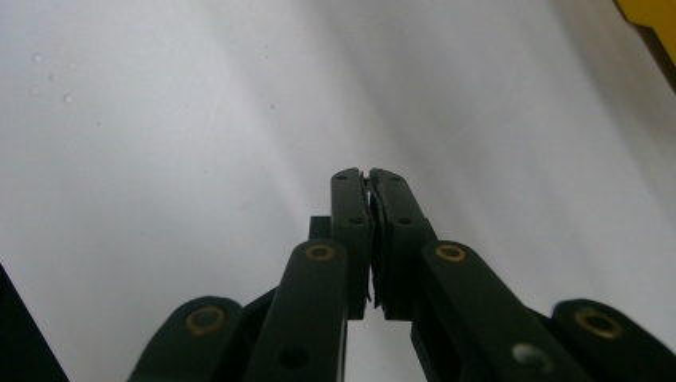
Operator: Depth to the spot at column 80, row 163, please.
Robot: About 15.1 cm from the camera.
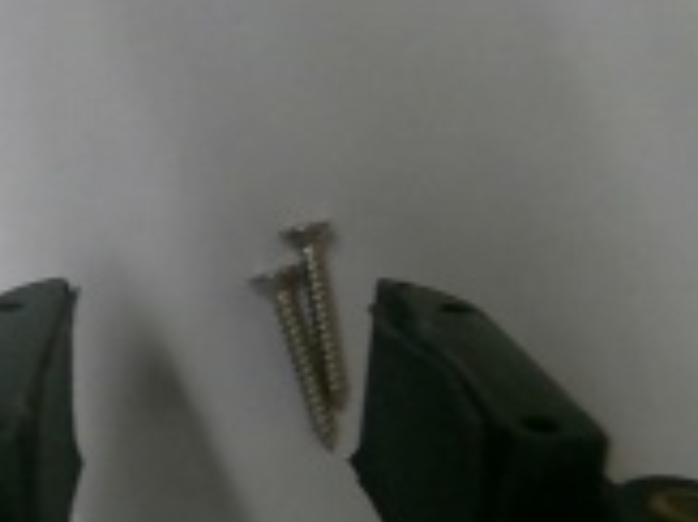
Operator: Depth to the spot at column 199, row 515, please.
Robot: About 11.7 cm from the camera.
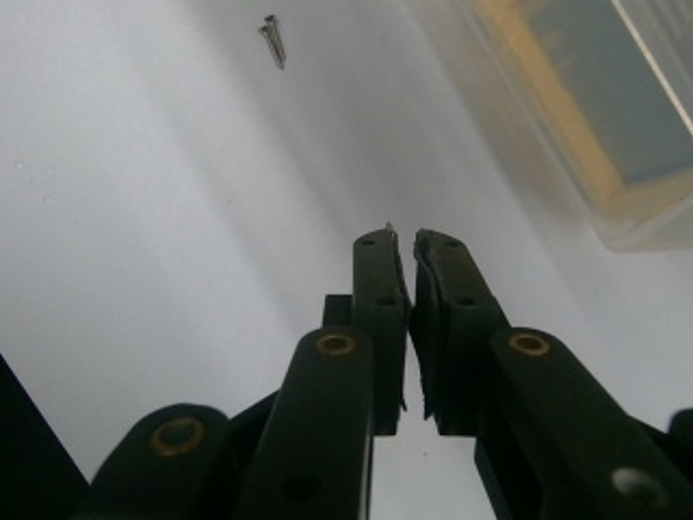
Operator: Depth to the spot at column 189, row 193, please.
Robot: About 25.6 cm from the camera.
